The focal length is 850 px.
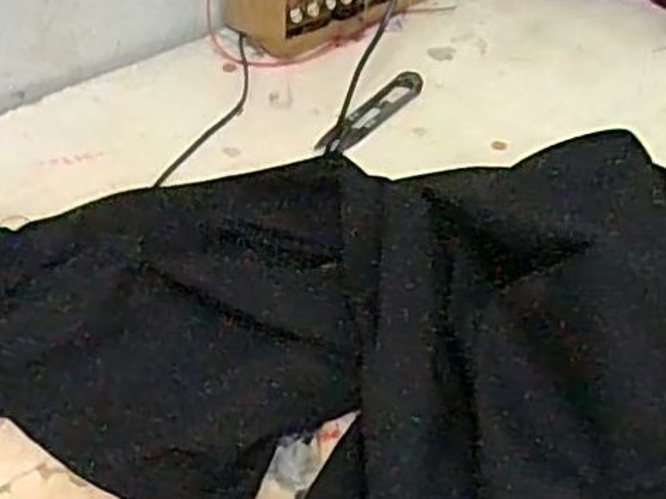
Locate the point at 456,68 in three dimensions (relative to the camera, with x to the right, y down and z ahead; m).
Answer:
(0.099, -0.145, 0.674)

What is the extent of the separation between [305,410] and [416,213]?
130 mm

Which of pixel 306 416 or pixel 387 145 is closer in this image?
pixel 306 416

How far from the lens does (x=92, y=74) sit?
643 millimetres

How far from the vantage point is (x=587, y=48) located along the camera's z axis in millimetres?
695

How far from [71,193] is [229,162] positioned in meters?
0.106

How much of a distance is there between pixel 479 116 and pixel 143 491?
370mm

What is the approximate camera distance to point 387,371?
41.4 cm

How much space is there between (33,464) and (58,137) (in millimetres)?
254

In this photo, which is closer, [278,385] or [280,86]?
[278,385]

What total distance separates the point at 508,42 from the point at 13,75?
1.284 ft

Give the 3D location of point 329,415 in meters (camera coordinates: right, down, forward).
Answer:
(-0.002, 0.083, 0.431)

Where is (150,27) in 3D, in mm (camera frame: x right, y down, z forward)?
(-143, -173, 658)

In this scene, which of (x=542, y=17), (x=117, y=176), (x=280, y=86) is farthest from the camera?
(x=542, y=17)

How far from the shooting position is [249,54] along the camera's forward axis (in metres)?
0.672

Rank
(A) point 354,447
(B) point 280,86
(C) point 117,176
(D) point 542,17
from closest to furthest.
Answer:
(A) point 354,447 < (C) point 117,176 < (B) point 280,86 < (D) point 542,17

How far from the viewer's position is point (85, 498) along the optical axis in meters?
0.399

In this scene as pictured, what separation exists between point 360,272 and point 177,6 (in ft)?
1.035

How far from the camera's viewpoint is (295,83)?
0.649 metres

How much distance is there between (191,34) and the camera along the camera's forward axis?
0.679 meters

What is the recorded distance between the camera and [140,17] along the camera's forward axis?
2.127 ft

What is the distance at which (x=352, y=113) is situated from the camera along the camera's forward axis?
618 millimetres

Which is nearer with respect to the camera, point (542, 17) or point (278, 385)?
point (278, 385)
